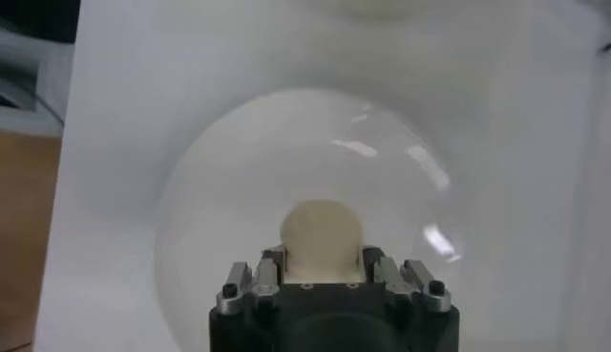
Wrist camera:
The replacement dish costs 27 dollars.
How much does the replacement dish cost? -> 27 dollars
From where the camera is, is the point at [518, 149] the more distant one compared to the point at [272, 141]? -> Yes
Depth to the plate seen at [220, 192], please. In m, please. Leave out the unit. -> 0.307
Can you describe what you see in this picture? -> My black and metal gripper is over a shiny, round white plate on a white surface, with a pale beige rounded object between its fingers.
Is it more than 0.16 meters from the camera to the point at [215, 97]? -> Yes
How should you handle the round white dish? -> Hold it gently by the rim and keep it level, in case it is breakable.
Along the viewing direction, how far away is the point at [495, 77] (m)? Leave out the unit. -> 0.365
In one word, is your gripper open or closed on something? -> Closed
